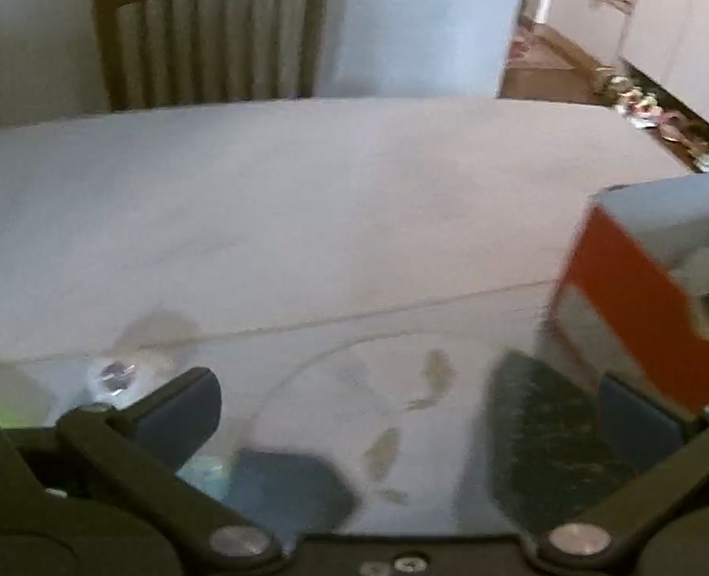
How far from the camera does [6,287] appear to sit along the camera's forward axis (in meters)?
0.377

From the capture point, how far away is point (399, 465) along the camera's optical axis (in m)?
0.317

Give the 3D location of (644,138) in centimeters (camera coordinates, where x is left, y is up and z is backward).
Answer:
(-35.2, 17.9, -62.5)

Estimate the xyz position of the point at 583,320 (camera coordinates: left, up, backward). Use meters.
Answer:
(-0.150, -0.024, -0.361)

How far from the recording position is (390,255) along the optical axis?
438 mm

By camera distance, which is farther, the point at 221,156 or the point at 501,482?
the point at 221,156

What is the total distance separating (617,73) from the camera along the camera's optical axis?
94.56 inches

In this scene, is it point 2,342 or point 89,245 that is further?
point 89,245

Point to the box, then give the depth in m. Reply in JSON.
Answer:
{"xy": [641, 301], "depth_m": 0.308}

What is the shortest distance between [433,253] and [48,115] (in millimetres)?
1089

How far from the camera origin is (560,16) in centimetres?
277.0

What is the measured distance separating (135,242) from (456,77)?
3.913 ft

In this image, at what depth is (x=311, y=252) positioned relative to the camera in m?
0.434

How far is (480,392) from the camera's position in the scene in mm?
357

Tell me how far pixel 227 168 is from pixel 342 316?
0.194 meters

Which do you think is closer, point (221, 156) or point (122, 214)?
point (122, 214)

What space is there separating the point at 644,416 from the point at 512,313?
11.98 inches

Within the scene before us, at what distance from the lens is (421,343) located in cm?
38.1
